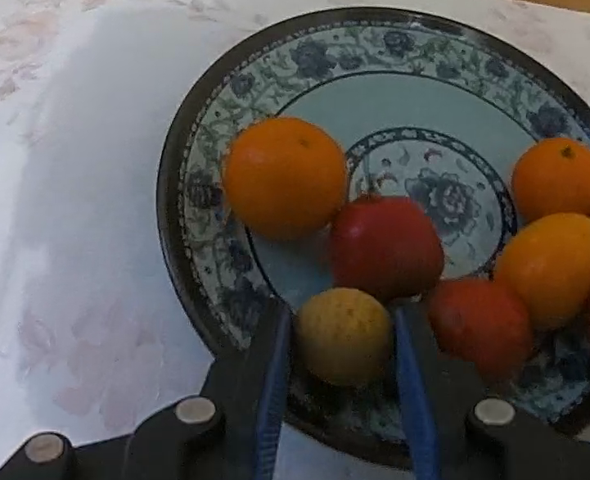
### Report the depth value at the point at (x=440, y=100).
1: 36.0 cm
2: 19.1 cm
2

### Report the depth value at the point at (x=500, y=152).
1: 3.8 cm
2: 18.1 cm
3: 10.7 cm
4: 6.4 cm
2

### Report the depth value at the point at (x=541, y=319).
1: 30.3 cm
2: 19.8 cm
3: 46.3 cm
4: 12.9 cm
4

